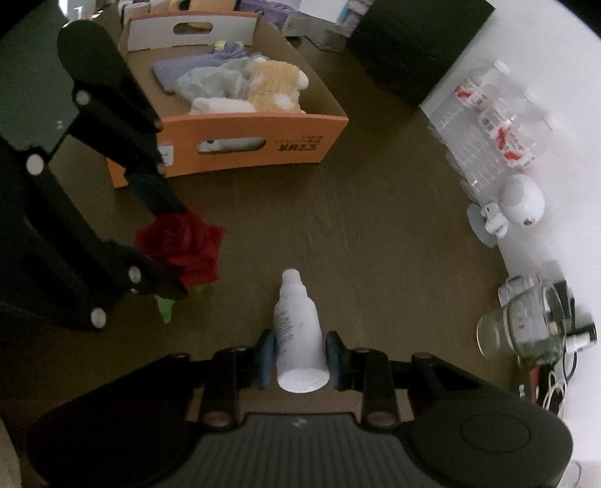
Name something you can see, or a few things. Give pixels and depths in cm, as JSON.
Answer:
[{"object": "orange cardboard box", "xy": [240, 146], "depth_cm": 23.8}, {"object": "rose", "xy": [184, 244], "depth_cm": 13.2}, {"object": "white spray bottle", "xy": [298, 330], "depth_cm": 13.8}, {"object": "black box", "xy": [412, 45], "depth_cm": 37.3}]

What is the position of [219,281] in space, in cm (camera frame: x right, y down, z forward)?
(-6.5, 0.8, 21.5)

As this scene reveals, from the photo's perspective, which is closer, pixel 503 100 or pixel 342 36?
pixel 503 100

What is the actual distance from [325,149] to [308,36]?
1.598ft

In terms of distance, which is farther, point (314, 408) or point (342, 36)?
point (342, 36)

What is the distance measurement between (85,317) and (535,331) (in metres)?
0.361

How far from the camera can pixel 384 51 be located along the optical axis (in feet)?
1.428

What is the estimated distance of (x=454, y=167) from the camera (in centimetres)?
44.4

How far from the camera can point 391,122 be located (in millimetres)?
425

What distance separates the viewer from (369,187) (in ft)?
1.064

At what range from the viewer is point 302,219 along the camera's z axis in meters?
0.268

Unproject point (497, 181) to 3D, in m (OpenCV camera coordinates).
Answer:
(0.326, -0.150, 0.362)

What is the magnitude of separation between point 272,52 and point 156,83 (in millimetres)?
178

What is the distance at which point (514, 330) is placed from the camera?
24.5 cm

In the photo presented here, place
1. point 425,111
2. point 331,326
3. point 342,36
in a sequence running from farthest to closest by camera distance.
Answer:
1. point 342,36
2. point 425,111
3. point 331,326

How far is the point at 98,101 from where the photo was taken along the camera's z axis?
0.078 meters

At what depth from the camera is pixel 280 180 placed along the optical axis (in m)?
0.278

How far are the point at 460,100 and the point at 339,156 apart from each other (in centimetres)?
30.3
